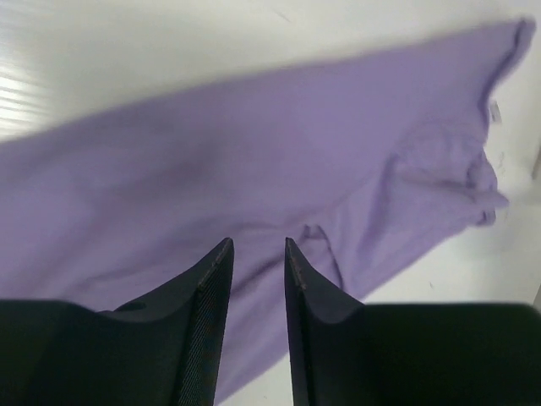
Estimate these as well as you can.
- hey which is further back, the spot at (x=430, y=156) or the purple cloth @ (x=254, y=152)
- the spot at (x=430, y=156)
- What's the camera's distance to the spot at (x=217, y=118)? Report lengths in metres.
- 0.204 m
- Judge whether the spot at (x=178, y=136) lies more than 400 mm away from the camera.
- no
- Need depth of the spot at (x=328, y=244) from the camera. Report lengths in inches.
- 11.0 in
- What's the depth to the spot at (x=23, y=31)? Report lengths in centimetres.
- 14.8 cm
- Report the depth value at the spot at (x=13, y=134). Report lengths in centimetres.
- 15.6 cm
